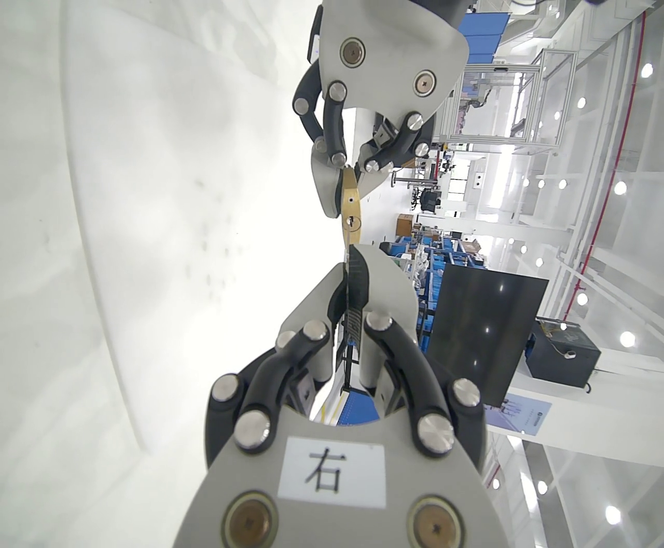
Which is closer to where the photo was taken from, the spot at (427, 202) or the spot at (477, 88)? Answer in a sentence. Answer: Comparing the spot at (427, 202) and the spot at (477, 88), the smaller distance from the camera belongs to the spot at (477, 88).
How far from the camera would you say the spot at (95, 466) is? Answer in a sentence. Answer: The picture puts the spot at (95, 466) at a depth of 0.5 ft.
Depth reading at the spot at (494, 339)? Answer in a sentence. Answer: The range from the camera to the spot at (494, 339) is 6.4 ft.
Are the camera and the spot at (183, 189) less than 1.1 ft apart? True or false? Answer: True
